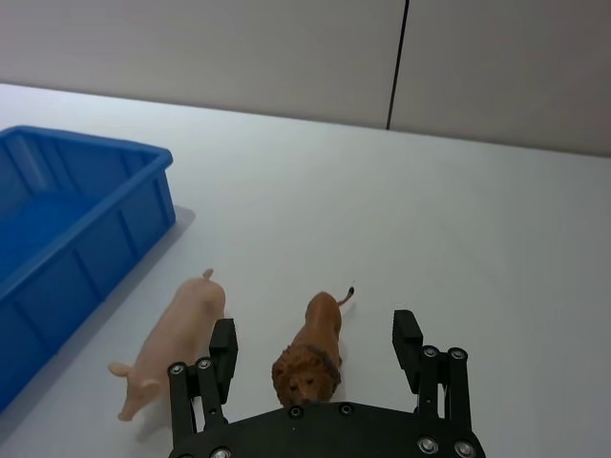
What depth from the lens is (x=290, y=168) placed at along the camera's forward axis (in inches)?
17.37

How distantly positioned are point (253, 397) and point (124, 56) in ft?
1.809

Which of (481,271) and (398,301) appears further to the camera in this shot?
(481,271)

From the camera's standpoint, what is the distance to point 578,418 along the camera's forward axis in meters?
0.225

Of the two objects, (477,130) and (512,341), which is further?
(477,130)

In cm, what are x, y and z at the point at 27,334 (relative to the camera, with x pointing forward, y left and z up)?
(22.6, 16.8, -6.4)

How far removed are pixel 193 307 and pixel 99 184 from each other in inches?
8.53

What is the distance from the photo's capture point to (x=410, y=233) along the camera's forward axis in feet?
1.155

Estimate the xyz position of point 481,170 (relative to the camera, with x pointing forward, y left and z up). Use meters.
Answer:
(0.431, -0.205, 0.068)

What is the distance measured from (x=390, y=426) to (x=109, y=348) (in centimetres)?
22.2

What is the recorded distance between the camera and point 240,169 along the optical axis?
0.439 meters

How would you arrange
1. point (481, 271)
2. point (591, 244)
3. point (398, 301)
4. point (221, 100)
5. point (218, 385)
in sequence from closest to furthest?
point (218, 385)
point (398, 301)
point (481, 271)
point (591, 244)
point (221, 100)

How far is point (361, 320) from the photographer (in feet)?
0.918

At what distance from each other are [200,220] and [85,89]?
430mm

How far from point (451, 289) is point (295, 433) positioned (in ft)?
0.755

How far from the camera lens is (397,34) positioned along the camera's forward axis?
1.484ft

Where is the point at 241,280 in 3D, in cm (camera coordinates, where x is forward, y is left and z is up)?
(30.9, 5.1, -4.1)

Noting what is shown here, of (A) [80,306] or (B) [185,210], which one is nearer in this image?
(A) [80,306]

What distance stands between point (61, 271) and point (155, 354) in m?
0.096

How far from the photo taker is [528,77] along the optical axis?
0.440 metres

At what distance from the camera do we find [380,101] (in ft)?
1.669

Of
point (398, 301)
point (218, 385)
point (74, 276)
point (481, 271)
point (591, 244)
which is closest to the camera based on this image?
point (218, 385)

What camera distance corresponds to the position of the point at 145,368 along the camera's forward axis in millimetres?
195
